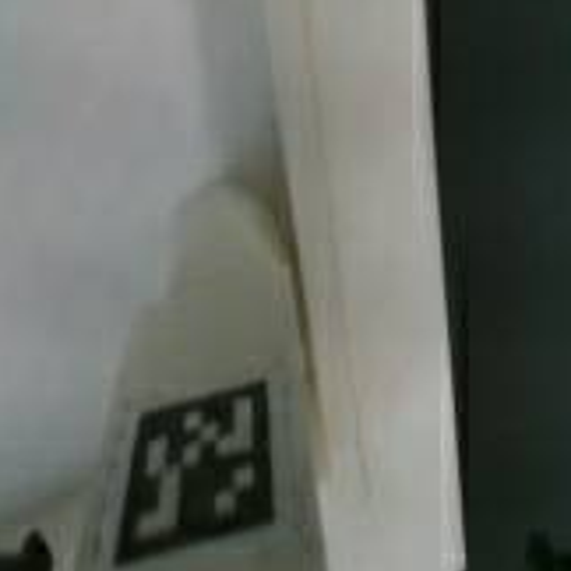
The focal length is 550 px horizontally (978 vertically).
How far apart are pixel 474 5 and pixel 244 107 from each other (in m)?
0.06

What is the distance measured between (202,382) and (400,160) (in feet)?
0.15

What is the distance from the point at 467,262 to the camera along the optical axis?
0.15 metres

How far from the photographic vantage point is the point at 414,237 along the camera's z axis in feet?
0.38

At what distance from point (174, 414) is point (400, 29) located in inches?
2.24

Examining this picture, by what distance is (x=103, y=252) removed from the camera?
13.5 cm

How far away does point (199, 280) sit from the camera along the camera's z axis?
0.371 ft

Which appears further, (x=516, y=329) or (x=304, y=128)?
(x=516, y=329)

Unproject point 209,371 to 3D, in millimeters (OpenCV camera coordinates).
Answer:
(-13, 8, 92)

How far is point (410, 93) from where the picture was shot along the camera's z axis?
0.11m

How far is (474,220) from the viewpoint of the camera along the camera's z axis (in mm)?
147

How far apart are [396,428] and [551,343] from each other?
0.193 ft

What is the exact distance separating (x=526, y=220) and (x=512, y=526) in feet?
0.18

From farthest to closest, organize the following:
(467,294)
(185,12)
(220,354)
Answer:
(467,294)
(185,12)
(220,354)

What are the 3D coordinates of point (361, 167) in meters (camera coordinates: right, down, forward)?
(0.015, -0.013, 0.110)

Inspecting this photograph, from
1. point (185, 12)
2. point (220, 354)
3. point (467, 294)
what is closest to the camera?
point (220, 354)

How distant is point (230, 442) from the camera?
0.08 metres

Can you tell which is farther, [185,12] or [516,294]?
[516,294]

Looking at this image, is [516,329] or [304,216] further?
[516,329]

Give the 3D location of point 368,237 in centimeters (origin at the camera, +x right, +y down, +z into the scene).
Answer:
(1.7, -0.5, 11.4)

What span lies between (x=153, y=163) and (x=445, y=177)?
7.3cm

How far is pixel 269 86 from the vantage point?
0.13 metres

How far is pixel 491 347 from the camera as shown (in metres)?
0.16
